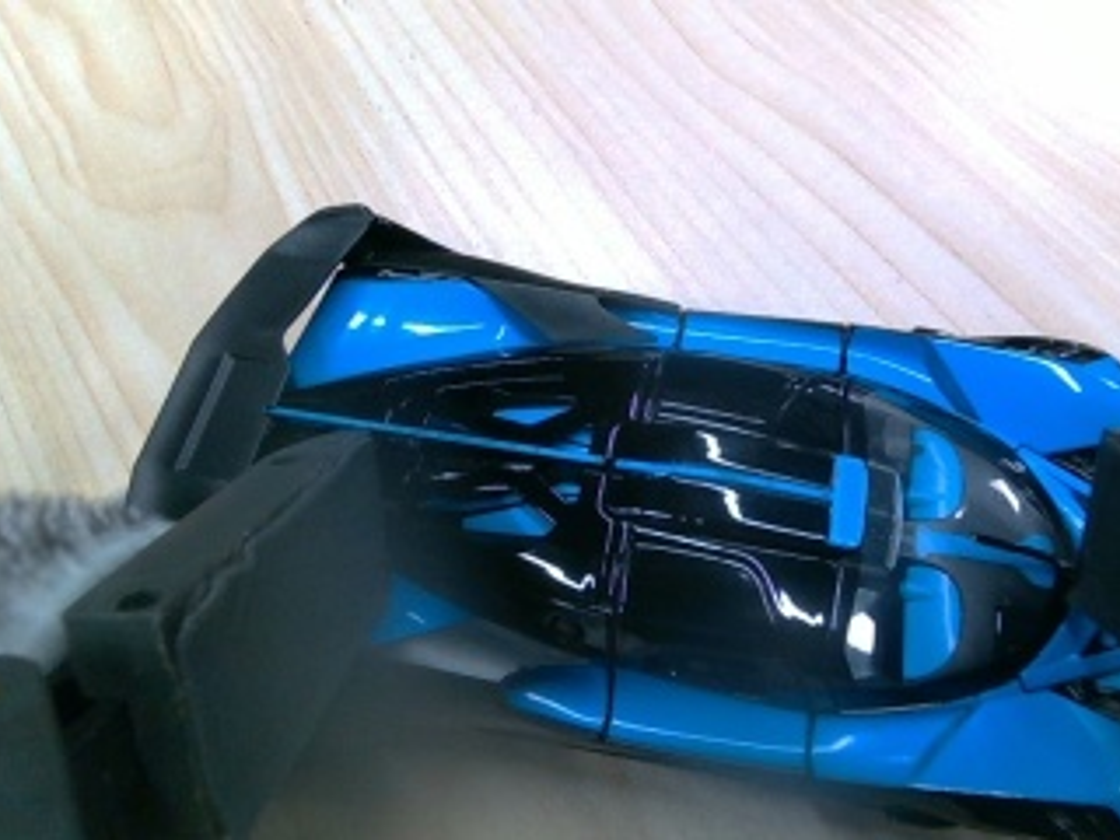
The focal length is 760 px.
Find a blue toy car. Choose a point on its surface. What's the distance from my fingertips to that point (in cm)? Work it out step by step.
Where the fingertips would meet: at (724, 463), depth ≈ 11.2 cm
Blue toy car: at (754, 505), depth ≈ 9.1 cm
Ahead = object depth − fingertip depth = 9.1 − 11.2 = -2.1 cm
Right of the fingertips ≈ 0.2 cm
Down from the fingertips ≈ 0.4 cm
Distance = √(ahead² + right² + down²) = √((-2.1)² + 0.2² + 0.4²) = 2.1 cm
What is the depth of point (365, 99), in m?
0.17
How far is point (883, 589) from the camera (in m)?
0.09
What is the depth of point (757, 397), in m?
0.10
